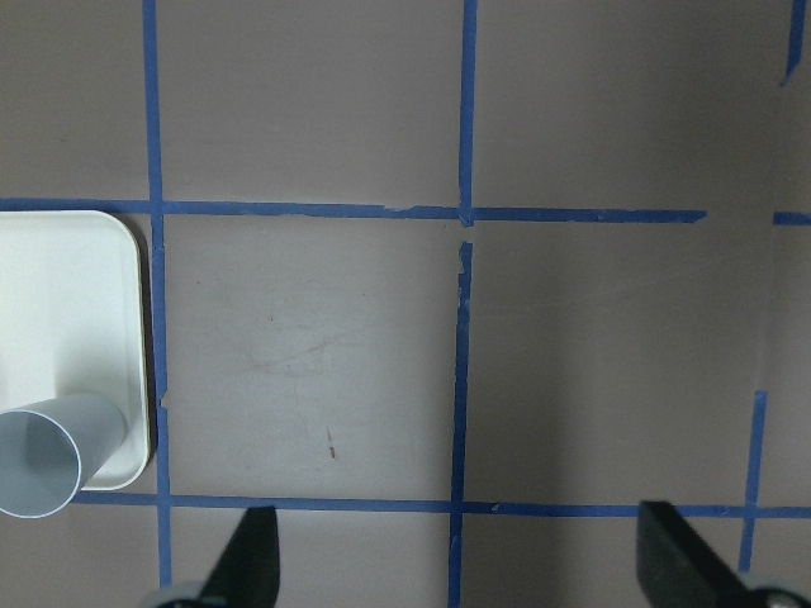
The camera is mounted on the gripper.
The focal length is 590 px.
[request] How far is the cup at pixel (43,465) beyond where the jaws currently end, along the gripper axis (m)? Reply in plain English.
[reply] Looking down the gripper's axis, the fingertips are behind the cup at pixel (43,465) by 0.277 meters.
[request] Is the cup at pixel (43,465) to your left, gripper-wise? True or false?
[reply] True
